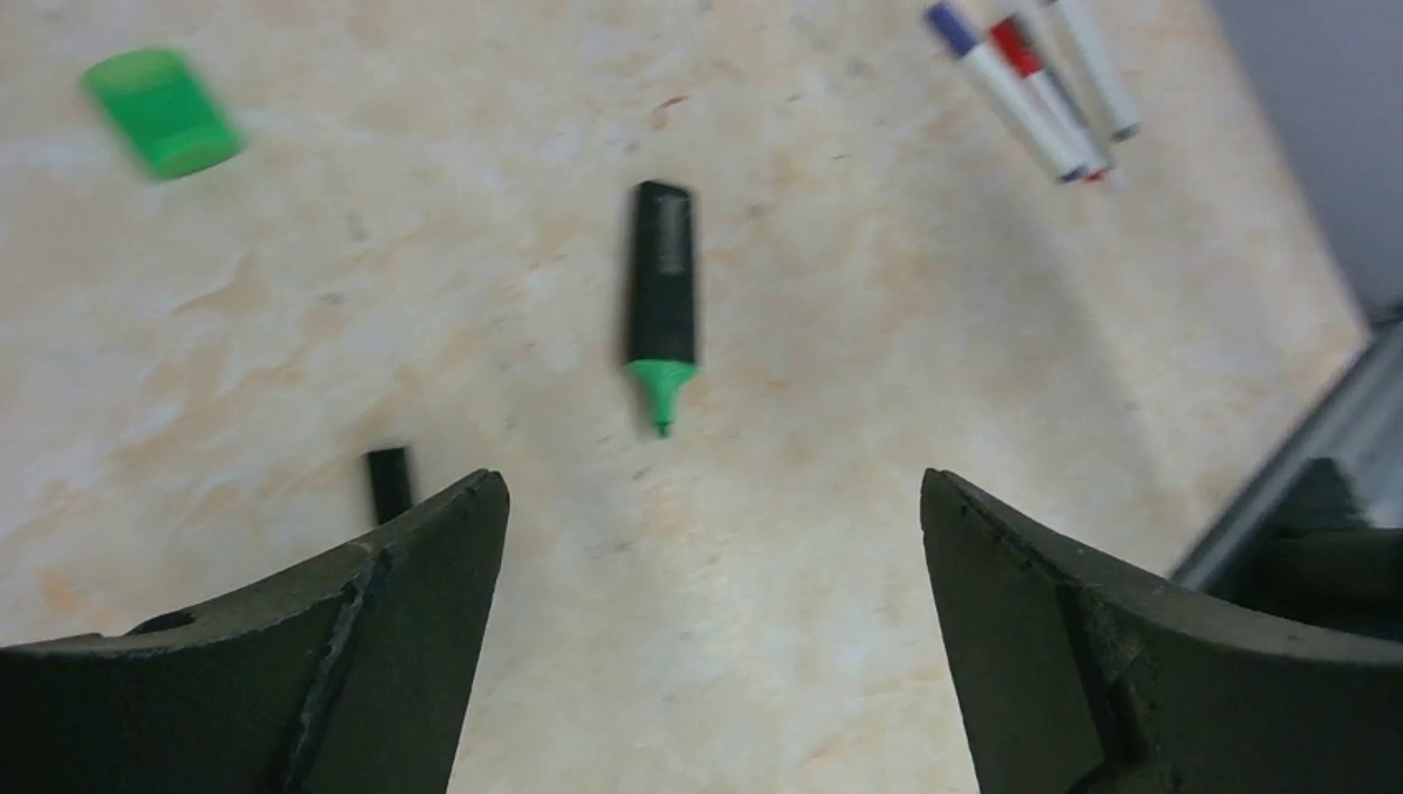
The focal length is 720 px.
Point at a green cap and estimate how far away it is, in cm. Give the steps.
Pixel: (143, 86)
Edges: (126, 136), (199, 85)
Span in the image = sqrt((199 - 126)^2 + (136 - 85)^2) = 89 px
True span ≈ 2.6 cm
Depth = focal length * true span / span in the image = 720 * 2.6 / 89 = 21.0 cm
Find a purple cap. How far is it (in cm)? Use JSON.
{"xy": [952, 33], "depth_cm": 37.5}
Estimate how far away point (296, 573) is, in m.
0.092
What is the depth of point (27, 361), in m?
0.192
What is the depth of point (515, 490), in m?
0.241
